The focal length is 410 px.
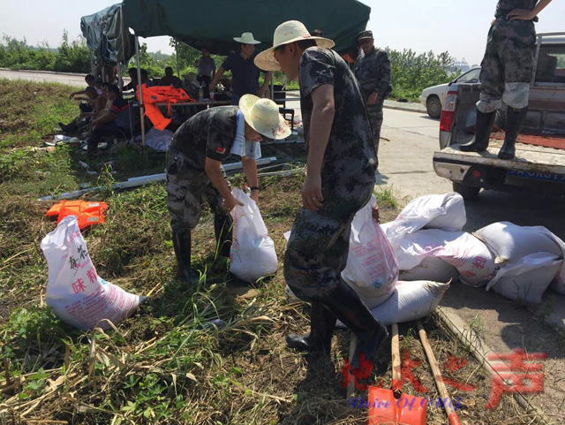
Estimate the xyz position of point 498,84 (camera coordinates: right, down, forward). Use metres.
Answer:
(2.11, -1.25, 3.98)

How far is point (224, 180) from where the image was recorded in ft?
9.31

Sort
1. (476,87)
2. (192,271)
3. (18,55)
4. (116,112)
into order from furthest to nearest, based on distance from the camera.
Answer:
1. (18,55)
2. (116,112)
3. (476,87)
4. (192,271)

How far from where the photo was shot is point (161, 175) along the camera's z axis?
5.70 metres

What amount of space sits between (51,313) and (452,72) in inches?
1011

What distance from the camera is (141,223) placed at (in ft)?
13.0

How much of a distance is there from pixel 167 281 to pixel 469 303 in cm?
225

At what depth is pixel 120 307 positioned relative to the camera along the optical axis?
254 cm

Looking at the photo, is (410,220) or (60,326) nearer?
(60,326)

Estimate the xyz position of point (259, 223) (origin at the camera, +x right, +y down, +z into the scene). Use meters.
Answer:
(-0.18, 0.09, 3.18)

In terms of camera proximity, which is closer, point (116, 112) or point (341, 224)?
point (341, 224)

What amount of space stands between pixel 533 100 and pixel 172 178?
4.92 m

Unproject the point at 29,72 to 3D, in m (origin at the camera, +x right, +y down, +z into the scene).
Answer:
(-17.74, -9.85, 28.61)

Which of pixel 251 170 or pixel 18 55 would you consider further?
pixel 18 55

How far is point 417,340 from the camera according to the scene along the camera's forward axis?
2.51m

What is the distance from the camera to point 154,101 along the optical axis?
6809mm

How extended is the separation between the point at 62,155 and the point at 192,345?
19.5 feet

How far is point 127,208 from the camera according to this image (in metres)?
4.36

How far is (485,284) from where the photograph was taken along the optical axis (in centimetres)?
314

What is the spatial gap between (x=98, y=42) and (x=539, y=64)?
875cm

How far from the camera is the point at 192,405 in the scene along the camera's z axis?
1949mm

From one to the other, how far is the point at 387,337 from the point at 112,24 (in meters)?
7.64

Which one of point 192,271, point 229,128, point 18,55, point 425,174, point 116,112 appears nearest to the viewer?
point 229,128
